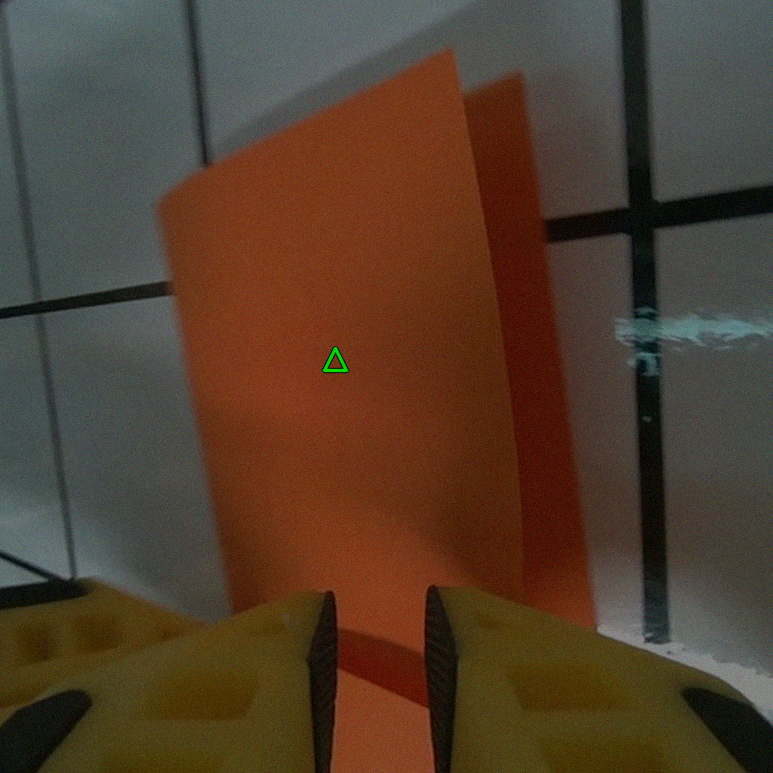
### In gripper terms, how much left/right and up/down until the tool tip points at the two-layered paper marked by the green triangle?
left 0.009 m, up 0.018 m

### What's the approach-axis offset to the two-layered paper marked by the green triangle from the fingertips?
approximately 0.050 m

